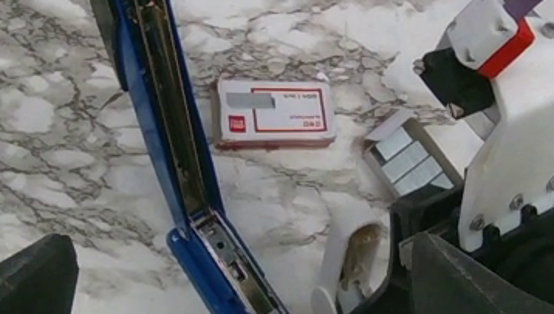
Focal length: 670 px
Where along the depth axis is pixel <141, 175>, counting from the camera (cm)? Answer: 36.4 centimeters
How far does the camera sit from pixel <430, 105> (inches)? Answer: 17.1 inches
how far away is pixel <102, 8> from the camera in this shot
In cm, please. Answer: 26.2 centimeters
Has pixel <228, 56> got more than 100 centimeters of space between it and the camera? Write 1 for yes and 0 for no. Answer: 0
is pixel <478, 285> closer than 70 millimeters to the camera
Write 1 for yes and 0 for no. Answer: 0
